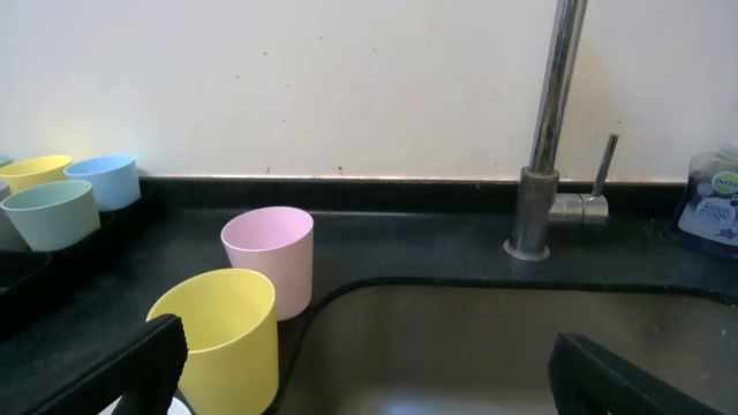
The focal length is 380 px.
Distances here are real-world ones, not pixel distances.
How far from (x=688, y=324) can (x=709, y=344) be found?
0.88 inches

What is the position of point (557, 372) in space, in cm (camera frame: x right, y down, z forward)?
(4.8, 4.1, 9.4)

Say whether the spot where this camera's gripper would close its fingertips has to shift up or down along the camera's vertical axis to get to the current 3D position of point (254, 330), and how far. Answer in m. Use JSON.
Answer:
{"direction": "down", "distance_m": 0.034}

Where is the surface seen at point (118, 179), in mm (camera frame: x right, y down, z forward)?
(-306, -39, 462)

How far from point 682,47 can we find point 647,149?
4.52 inches

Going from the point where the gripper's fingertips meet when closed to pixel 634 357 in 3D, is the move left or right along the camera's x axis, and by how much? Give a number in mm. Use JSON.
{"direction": "right", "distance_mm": 212}

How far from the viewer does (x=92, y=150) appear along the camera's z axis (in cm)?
52.6

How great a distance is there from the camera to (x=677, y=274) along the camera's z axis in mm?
376

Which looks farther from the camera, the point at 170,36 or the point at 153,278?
the point at 170,36

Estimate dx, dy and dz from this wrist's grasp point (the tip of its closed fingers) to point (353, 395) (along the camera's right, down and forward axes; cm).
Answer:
(-1.0, 10.2, 18.1)

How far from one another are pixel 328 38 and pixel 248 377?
1.192 ft

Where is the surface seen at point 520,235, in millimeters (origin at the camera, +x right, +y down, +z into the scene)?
(164, 26, 404)

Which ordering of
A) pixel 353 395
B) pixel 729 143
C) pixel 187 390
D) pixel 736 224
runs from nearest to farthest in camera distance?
pixel 187 390
pixel 353 395
pixel 736 224
pixel 729 143

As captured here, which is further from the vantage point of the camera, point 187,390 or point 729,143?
point 729,143

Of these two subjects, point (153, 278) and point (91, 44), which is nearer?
point (153, 278)

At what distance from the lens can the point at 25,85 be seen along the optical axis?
495mm

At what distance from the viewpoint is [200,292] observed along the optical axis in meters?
0.26

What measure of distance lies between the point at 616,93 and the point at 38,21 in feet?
2.28

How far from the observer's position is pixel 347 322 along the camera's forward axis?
0.34 metres

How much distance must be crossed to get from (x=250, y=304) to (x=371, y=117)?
0.935 feet

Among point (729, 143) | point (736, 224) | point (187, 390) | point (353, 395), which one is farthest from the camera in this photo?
point (729, 143)

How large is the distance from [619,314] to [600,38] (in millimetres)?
295

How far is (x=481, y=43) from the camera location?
1.378 ft

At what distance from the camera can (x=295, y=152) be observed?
0.50 m

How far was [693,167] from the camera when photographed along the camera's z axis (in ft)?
1.39

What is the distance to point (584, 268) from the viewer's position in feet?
1.28

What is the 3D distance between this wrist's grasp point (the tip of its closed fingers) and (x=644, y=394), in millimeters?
58
